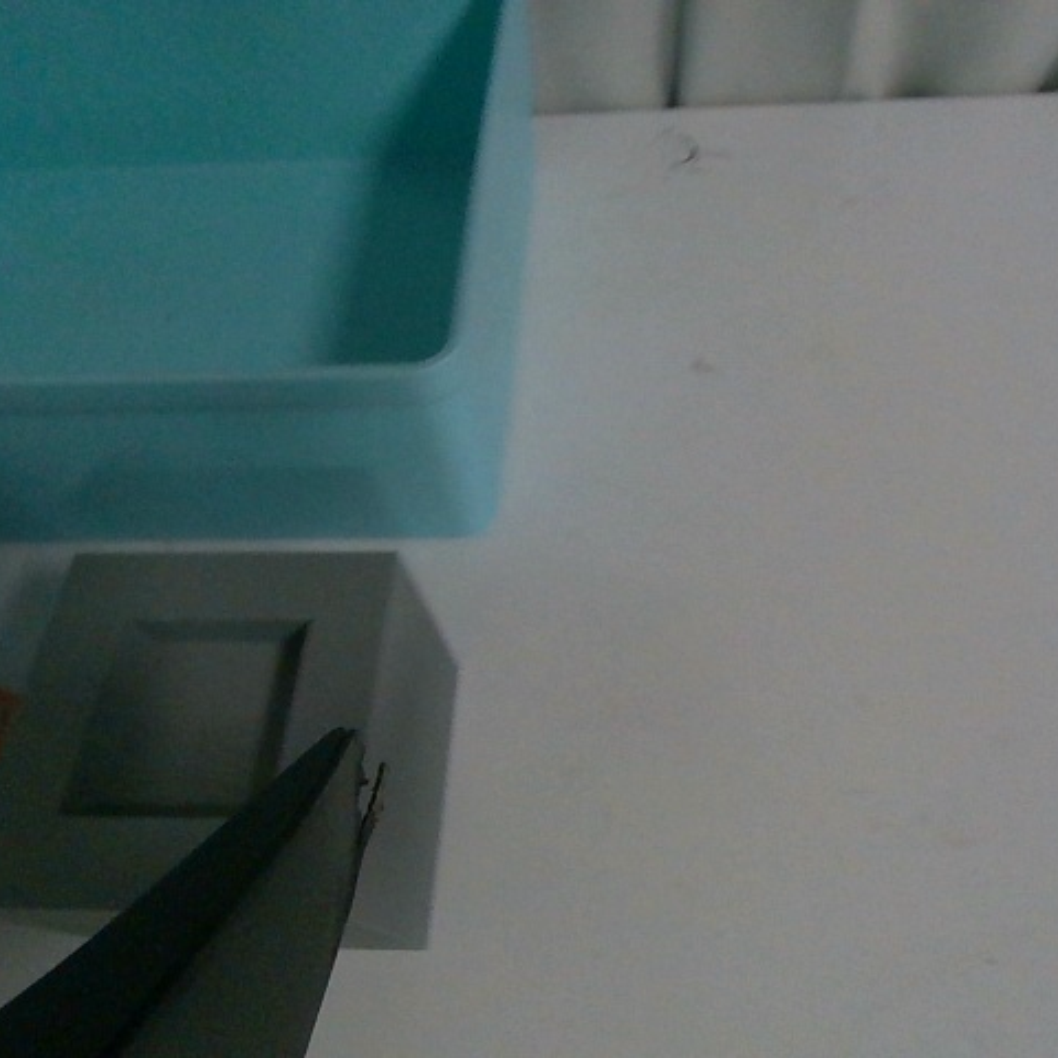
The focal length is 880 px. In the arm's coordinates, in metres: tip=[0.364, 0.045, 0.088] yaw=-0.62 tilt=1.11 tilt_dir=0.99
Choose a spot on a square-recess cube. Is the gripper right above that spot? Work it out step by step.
Square-recess cube: pixel (360, 662)
Spot straight below the gripper: (674, 965)
Error right in the image ≈ -0.076 m
Error up in the image ≈ 0.057 m
Image right, in the arm's axes = (cos(yaw), sin(yaw)) = (cos(-0.62), sin(-0.62)) = (0.814, -0.581)
Image up, in the arm's axes = (-sin(yaw), cos(yaw)) = (0.581, 0.814)
Move = error right × image right + error up × image up = -0.076 × (0.814, -0.581) + 0.057 × (0.581, 0.814) = (-0.029, 0.091) m
New position = tip + move = (0.364, 0.045) + (-0.029, 0.091) = (0.335, 0.136) m
Distance to move = √((-0.029)² + 0.091²) = 0.096 m
Lined up (within 0.02 m)? 0.096 ≥ 0.02, so no
